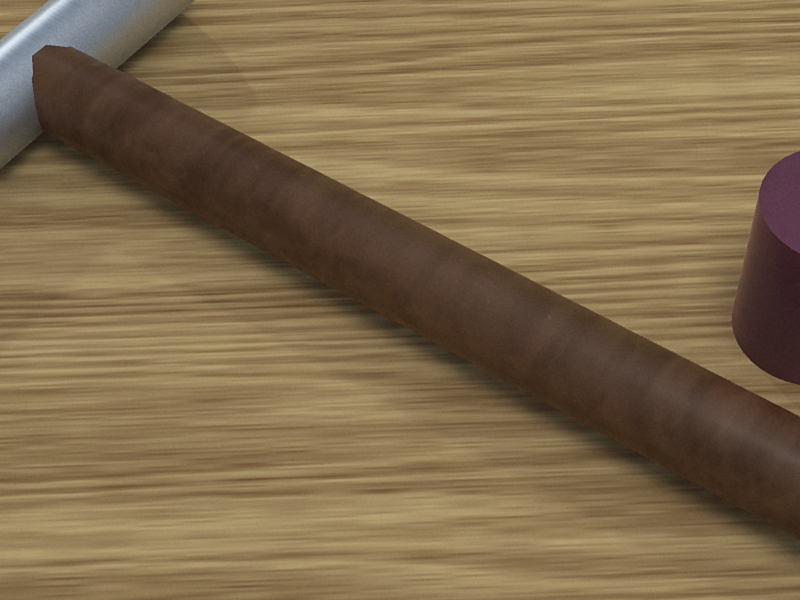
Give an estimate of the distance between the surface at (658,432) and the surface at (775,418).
about 2.6 centimetres
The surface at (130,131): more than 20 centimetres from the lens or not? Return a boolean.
true
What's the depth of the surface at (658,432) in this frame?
about 36.6 centimetres
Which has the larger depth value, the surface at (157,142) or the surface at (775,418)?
the surface at (157,142)
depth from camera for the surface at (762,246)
about 37.5 centimetres
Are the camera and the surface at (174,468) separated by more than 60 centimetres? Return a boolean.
false
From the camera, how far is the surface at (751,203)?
about 43.5 centimetres
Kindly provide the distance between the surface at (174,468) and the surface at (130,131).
about 9.5 centimetres
